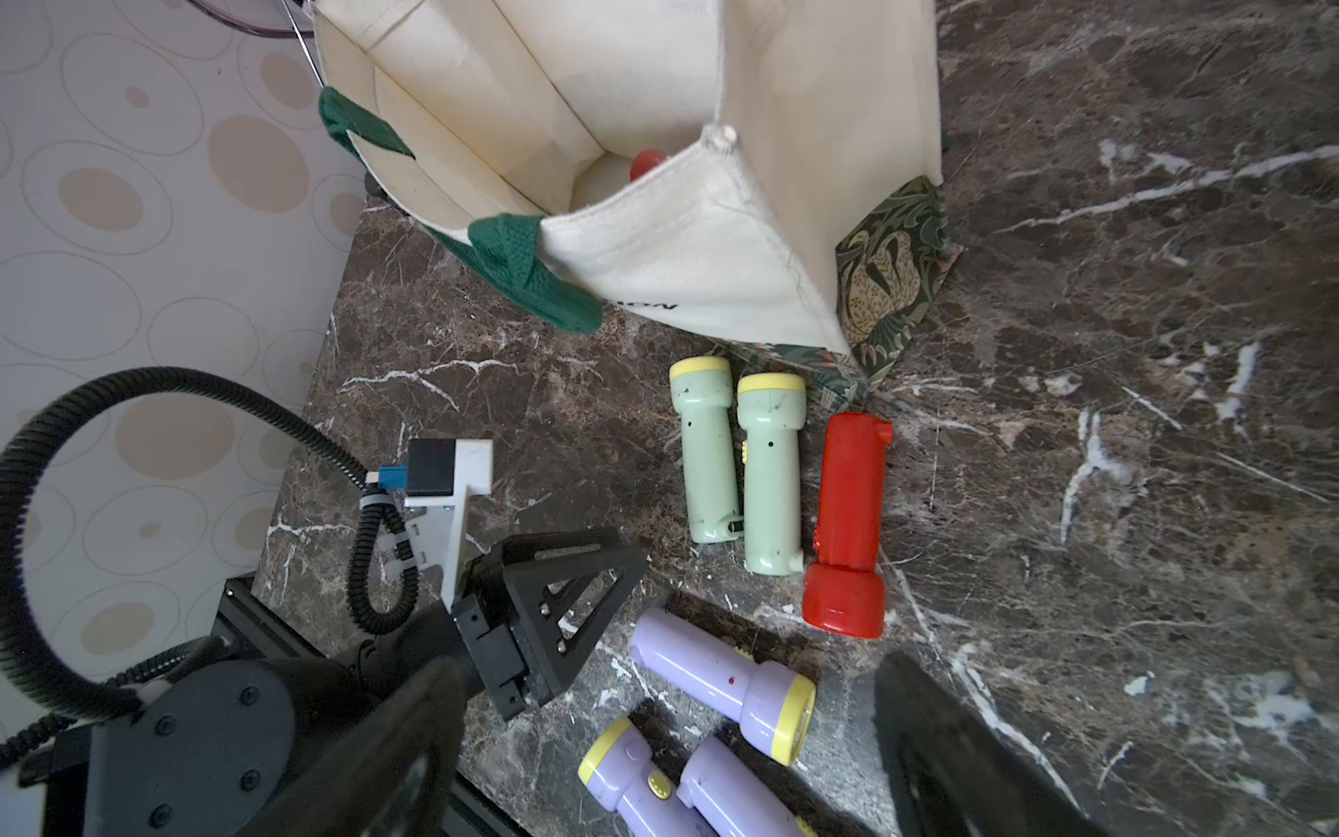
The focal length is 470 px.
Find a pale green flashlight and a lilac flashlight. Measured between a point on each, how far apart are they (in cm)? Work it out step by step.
Pale green flashlight: at (774, 390), depth ≈ 30.1 cm
Lilac flashlight: at (760, 695), depth ≈ 27.6 cm
Offset across the image ≈ 16.9 cm
Depth offset = 30.1 - 27.6 = 2.5 cm
Straight-line distance = √(offset across the image² + depth offset²) = √(16.9² + 2.5²) = 17.1 cm
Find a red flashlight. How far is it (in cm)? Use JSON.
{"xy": [844, 582], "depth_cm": 26.6}
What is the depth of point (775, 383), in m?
0.30
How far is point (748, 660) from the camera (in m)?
0.30
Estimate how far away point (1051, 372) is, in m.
0.27
